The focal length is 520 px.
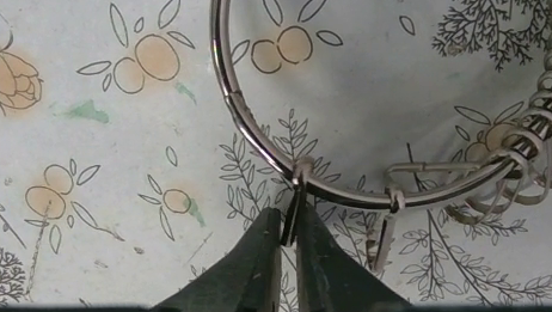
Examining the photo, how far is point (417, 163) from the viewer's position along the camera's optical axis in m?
0.141

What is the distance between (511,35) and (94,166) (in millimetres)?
119

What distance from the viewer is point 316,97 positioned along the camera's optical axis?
0.450 feet

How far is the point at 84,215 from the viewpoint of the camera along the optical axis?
6.35 inches

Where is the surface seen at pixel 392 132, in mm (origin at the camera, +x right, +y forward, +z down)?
(31, 139, -6)

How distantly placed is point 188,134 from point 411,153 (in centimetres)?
6.2

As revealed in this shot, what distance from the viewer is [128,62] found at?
139mm

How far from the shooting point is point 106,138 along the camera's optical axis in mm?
149

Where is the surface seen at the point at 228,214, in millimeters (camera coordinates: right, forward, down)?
(-14, 155, 17)

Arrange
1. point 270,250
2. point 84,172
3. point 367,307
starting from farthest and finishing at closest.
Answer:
point 84,172, point 270,250, point 367,307

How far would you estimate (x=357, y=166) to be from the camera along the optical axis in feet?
0.472

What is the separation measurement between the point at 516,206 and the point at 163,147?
10.1cm

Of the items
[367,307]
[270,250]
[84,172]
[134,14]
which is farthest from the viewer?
[84,172]

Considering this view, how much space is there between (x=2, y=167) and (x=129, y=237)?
0.043 metres

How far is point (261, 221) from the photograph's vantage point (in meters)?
0.128

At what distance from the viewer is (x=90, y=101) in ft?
0.477

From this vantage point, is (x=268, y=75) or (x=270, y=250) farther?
(x=268, y=75)

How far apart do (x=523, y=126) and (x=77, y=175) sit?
126 mm

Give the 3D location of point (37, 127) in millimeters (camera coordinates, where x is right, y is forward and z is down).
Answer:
(-69, 151, -8)

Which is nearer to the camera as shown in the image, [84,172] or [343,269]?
[343,269]

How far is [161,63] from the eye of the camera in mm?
138

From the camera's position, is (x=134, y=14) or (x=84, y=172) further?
(x=84, y=172)

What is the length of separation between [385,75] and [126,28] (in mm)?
69
